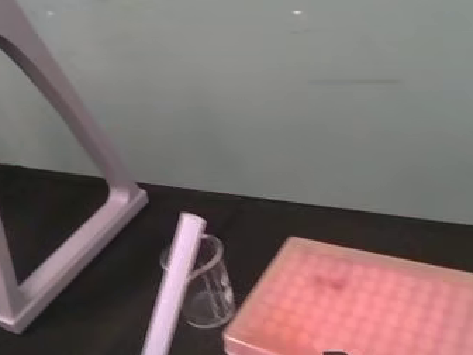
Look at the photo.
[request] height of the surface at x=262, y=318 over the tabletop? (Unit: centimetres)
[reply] 5.2 centimeters
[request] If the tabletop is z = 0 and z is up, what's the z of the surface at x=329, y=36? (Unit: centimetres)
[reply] 2.6 centimeters
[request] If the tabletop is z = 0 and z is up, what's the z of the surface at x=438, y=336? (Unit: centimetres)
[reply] 5.0 centimeters
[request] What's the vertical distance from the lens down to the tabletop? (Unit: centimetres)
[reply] 27.0 centimeters
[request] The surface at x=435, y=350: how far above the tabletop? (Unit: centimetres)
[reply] 5.0 centimeters
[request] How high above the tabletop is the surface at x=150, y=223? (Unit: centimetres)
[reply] 0.0 centimeters
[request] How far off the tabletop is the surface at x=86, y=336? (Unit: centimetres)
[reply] 0.0 centimeters
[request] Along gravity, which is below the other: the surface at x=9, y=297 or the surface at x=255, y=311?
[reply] the surface at x=9, y=297
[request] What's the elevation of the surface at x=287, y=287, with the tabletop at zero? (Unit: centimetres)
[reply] 5.2 centimeters
